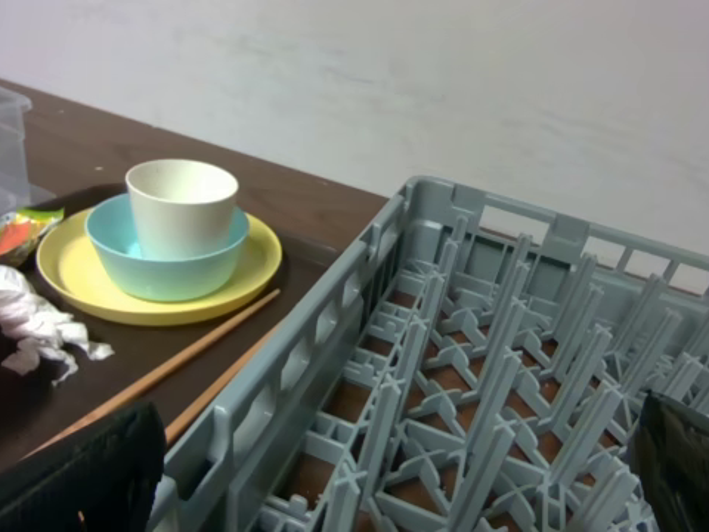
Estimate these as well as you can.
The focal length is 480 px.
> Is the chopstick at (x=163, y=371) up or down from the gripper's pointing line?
down
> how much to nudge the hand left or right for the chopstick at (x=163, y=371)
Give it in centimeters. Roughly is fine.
15 centimeters left
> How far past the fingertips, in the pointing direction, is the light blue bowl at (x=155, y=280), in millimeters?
235 millimeters
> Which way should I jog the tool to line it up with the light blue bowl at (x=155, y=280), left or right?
left
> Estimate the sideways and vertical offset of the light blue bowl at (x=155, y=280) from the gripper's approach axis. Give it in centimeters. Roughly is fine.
17 centimeters left, 8 centimeters down
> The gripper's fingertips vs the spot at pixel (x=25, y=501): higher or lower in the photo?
higher
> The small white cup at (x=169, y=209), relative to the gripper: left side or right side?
left
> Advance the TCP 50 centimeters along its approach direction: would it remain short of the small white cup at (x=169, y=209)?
no
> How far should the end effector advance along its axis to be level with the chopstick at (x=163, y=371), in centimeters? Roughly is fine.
18 centimeters
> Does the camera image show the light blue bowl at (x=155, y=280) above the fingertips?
yes
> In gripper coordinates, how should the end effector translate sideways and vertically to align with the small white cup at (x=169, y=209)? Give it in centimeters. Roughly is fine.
15 centimeters left, 3 centimeters down
